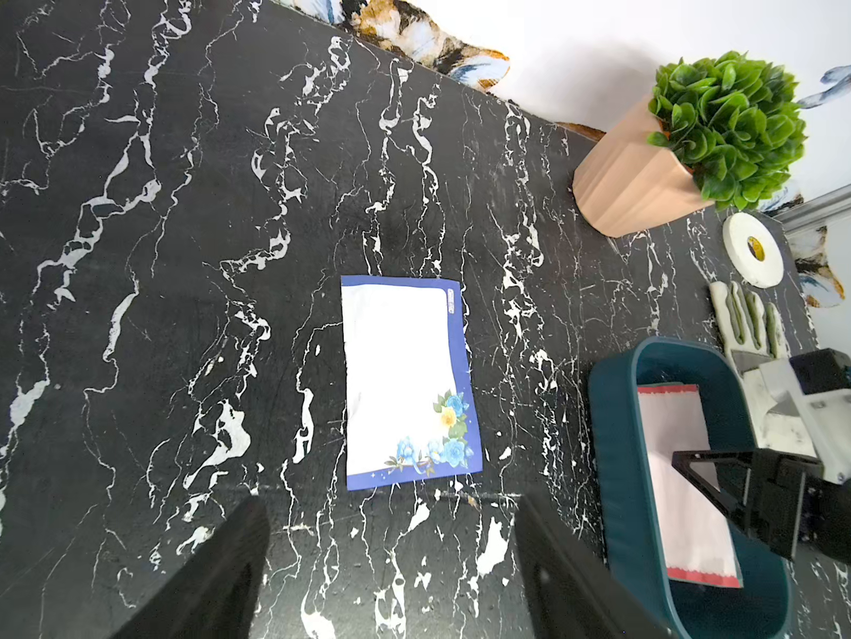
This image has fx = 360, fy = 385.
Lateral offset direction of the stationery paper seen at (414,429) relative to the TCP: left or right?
Right.
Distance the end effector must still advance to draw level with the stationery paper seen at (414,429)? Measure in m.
0.164 meters.
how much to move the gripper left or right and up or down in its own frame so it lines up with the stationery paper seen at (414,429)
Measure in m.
Right 0.017 meters / down 0.130 meters.
